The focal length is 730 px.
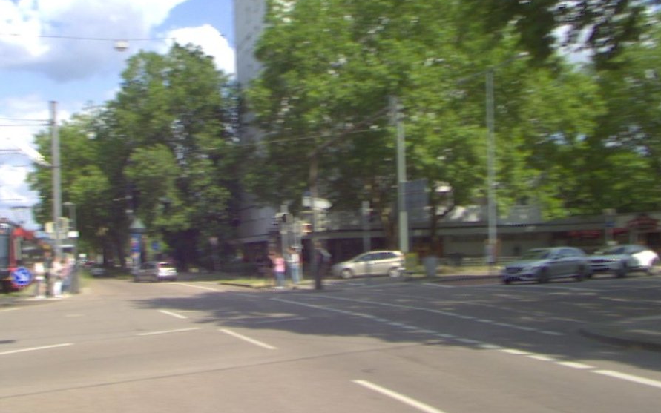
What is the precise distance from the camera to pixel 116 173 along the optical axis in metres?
72.9

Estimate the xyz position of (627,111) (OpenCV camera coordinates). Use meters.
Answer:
(21.98, -6.69, 60.25)

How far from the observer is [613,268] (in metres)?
35.3

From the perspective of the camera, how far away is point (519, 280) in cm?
3123

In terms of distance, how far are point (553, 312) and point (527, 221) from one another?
5563 cm

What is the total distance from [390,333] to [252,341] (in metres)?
2.93

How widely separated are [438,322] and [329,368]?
6.56 meters

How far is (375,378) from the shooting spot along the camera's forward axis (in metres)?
9.00

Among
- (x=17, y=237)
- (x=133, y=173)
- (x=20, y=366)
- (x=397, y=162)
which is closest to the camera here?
(x=20, y=366)

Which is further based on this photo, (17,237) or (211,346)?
(17,237)

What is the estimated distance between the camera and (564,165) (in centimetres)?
6080

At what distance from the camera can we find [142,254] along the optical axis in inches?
2536

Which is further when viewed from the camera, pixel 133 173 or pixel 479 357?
pixel 133 173

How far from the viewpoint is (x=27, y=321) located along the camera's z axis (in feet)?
55.9

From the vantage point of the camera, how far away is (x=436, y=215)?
62.9 metres

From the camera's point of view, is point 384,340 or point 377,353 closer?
point 377,353

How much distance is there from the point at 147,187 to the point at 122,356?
59312mm

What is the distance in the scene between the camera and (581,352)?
11774 mm

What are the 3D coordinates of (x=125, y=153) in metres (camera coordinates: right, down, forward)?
(-20.45, -5.20, 70.84)

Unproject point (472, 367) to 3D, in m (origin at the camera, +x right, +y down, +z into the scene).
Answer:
(1.87, 2.08, 10.04)

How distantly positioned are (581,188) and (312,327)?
186ft

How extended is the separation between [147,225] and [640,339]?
59.8m

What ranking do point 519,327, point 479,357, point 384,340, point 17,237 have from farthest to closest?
point 17,237, point 519,327, point 384,340, point 479,357
